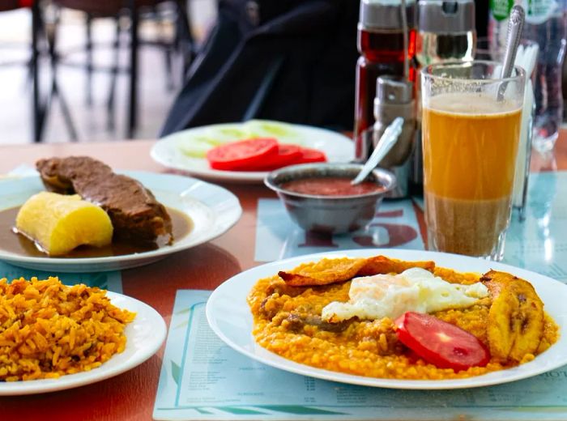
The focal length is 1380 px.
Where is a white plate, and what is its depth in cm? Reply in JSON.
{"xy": [202, 168], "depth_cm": 135.9}
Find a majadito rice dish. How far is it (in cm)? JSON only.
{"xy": [372, 336], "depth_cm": 92.0}
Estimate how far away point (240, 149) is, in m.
1.39
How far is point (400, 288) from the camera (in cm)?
94.4
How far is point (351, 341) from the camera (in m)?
0.93
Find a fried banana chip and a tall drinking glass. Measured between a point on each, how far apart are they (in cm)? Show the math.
Fried banana chip: pixel (346, 270), depth: about 100.1 cm
Tall drinking glass: pixel (470, 155), depth: about 111.9 cm
Difference across the image: about 13.8 cm
Depth difference = 111.9 - 100.1 = 11.8 cm
Straight-line distance = sqrt(difference across the image^2 + depth difference^2) = sqrt(13.8^2 + 11.8^2) = 18.2 cm
